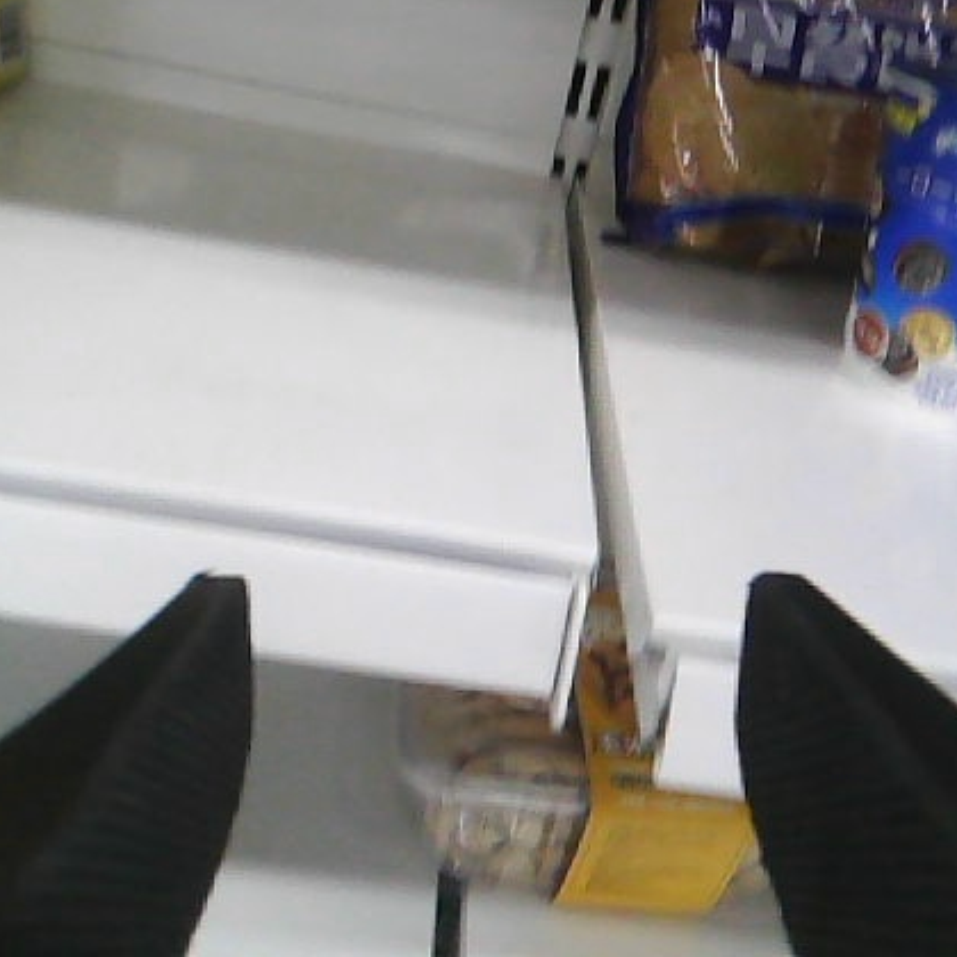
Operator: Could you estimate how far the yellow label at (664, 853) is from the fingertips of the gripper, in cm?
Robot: about 41.2cm
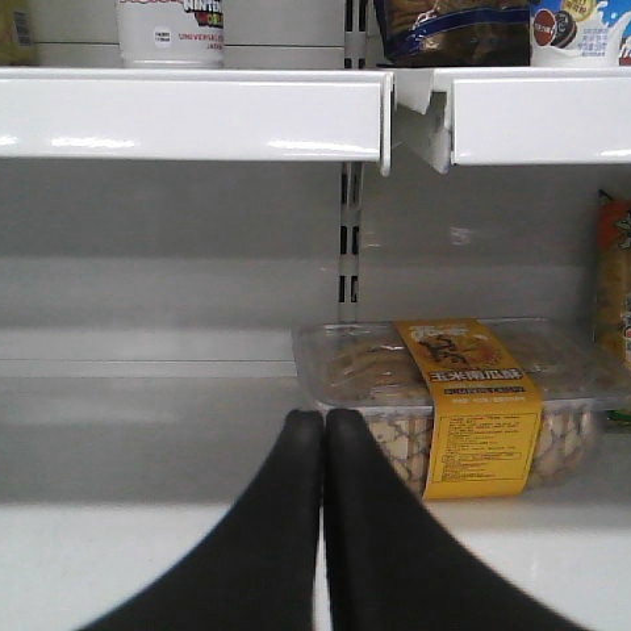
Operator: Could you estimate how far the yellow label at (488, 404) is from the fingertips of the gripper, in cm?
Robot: about 32.9cm
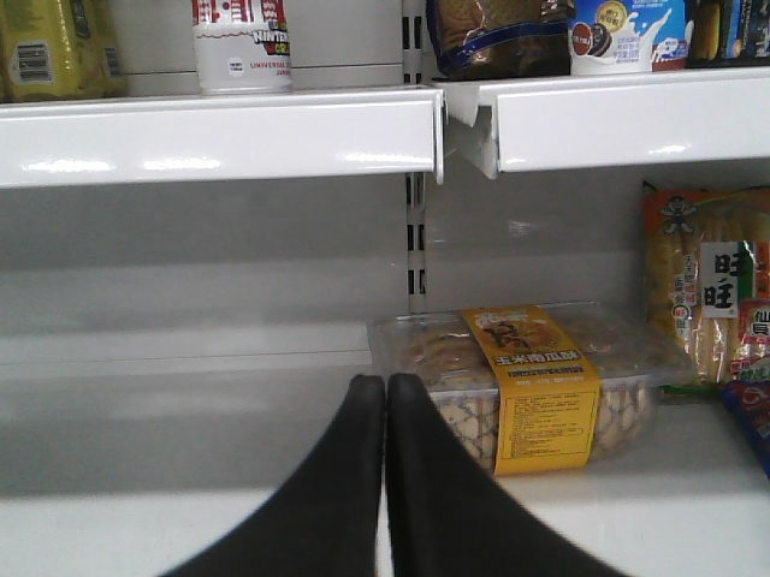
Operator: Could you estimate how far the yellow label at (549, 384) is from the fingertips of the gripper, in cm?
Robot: about 33.1cm
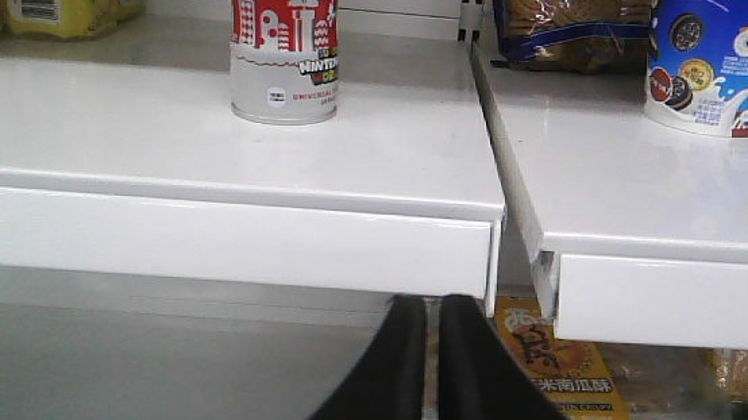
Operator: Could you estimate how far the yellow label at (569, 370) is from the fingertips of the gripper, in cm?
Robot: about 39.6cm
